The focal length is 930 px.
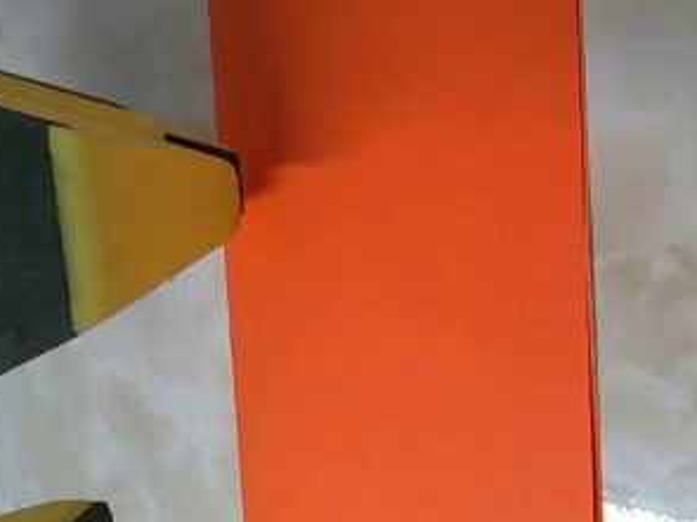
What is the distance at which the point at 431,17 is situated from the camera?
0.570 ft

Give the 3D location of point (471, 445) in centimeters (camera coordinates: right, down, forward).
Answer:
(2.4, 3.6, 18.3)

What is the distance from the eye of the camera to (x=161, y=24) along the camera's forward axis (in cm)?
23.7

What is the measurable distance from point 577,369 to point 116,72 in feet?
0.504

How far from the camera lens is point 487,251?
6.79 inches

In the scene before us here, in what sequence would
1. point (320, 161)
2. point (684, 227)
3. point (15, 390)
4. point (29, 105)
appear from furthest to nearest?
point (15, 390)
point (320, 161)
point (29, 105)
point (684, 227)

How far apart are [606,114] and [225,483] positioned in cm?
14.4

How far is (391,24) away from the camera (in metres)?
0.181

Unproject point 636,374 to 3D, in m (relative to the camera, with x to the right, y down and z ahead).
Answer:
(0.049, 0.019, 0.153)

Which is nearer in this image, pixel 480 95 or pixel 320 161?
pixel 480 95

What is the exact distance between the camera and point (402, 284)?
19.0cm

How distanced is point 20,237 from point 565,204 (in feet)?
0.297

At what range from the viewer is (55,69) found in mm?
277

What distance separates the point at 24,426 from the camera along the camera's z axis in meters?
0.324

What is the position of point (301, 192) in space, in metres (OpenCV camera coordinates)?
(-0.010, -0.015, 0.208)

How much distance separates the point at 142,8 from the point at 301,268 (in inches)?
3.30

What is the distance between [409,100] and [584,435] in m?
0.071

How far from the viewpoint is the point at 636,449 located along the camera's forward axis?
15.6cm

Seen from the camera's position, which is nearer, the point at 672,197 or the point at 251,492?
the point at 672,197

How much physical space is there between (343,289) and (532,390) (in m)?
0.051

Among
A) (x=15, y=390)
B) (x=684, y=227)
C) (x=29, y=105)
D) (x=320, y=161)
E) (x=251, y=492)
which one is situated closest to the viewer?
(x=684, y=227)

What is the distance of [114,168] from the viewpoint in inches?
6.36
